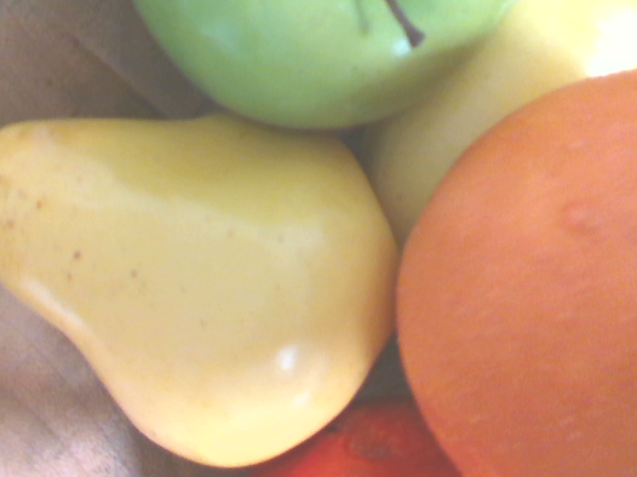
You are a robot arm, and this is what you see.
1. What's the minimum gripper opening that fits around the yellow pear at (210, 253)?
7.2 centimeters wide.
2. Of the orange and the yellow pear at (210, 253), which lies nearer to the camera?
It looks like the orange is nearer.
